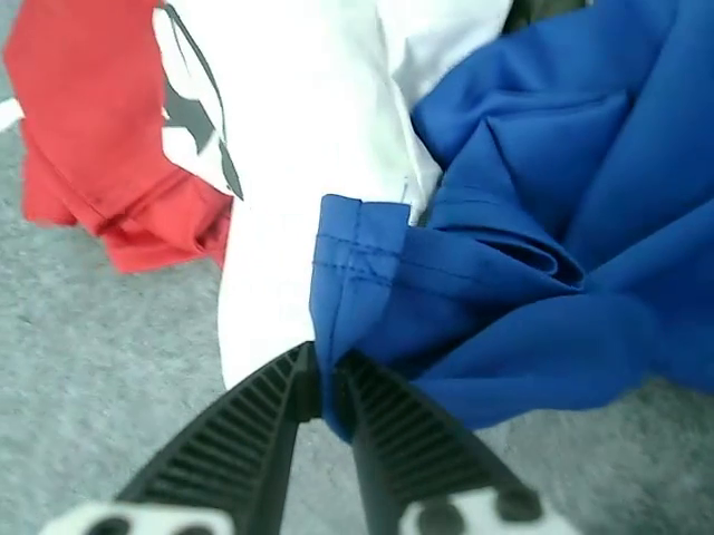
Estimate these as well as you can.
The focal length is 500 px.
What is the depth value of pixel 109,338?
Approx. 0.27 m.

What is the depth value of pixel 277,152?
Approx. 0.18 m.

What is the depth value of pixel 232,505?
Approx. 0.08 m.

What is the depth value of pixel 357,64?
Approx. 0.18 m.

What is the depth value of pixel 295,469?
Approx. 0.25 m.

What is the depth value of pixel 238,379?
Approx. 0.21 m.

